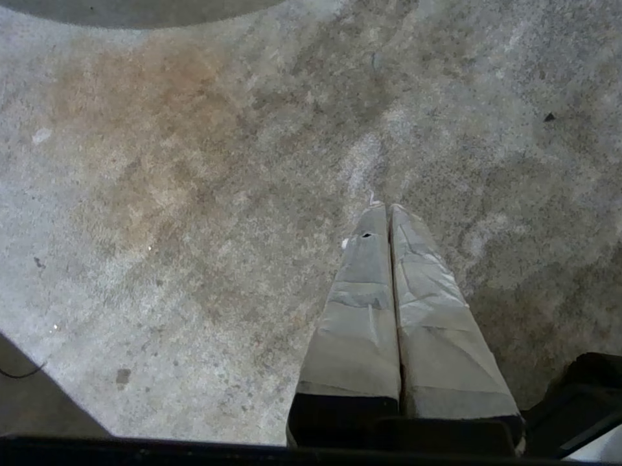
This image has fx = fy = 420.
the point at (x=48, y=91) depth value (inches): 23.6
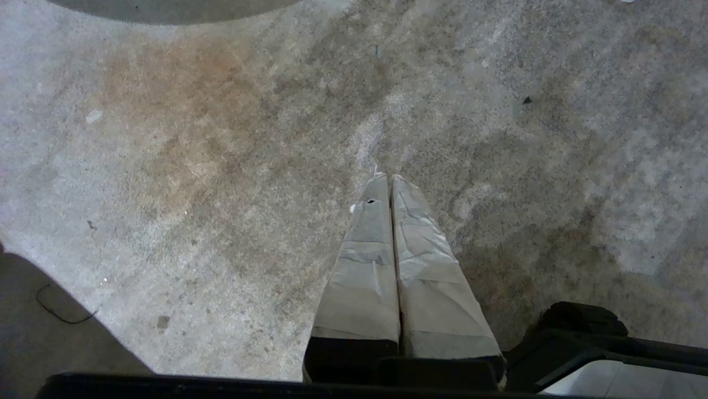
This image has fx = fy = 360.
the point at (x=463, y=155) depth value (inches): 22.3
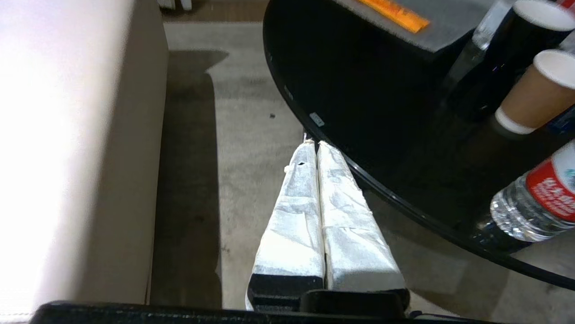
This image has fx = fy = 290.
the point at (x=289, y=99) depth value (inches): 17.0
